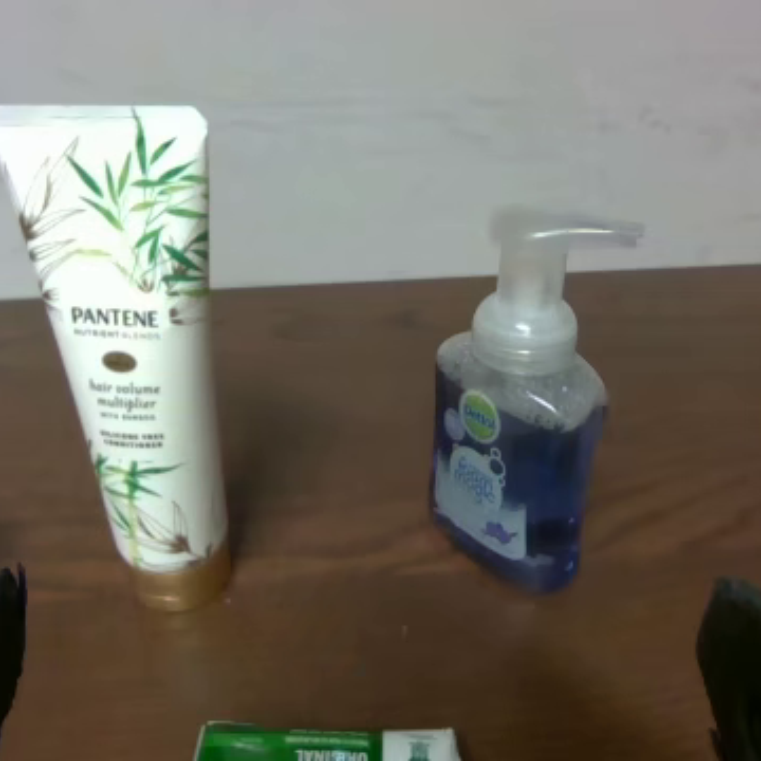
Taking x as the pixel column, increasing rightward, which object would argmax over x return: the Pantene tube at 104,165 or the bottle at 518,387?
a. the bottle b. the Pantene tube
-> a
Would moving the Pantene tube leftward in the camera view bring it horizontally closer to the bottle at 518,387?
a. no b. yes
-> a
